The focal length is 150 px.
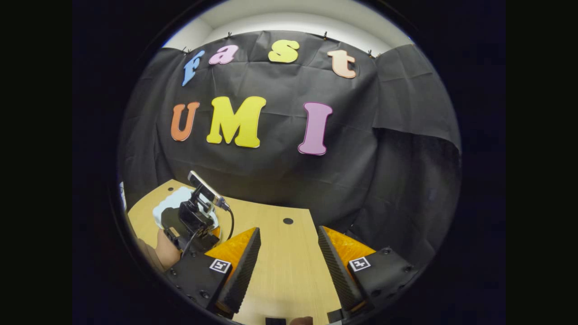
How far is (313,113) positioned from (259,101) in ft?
0.994

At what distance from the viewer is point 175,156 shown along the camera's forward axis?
2.718 feet

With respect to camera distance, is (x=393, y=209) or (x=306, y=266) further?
(x=393, y=209)

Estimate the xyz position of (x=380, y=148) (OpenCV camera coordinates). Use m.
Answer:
(0.598, -0.198, 0.795)

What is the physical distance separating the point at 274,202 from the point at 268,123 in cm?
53.0

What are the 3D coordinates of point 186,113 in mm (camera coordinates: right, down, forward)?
(-663, -467, 733)

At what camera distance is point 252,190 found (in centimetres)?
88.0

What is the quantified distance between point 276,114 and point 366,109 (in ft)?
1.807

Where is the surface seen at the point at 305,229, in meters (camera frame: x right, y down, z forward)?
(0.100, 0.313, 0.725)

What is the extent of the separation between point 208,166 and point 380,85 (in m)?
1.281

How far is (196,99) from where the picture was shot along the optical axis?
0.704 m

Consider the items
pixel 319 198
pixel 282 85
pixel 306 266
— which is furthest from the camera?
pixel 319 198

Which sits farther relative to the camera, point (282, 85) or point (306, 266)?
point (282, 85)

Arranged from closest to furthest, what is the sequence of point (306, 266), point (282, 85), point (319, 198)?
point (306, 266)
point (282, 85)
point (319, 198)

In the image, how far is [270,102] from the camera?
0.709m

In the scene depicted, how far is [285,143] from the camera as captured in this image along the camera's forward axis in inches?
30.09

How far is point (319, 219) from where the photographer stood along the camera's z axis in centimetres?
93.7

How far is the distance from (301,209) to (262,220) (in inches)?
11.14

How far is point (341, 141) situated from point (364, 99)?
0.371 metres

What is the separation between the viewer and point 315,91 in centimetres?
68.5

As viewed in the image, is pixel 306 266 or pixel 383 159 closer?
pixel 306 266

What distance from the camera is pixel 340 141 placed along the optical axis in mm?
781

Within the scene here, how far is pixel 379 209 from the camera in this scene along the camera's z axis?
79.0 centimetres
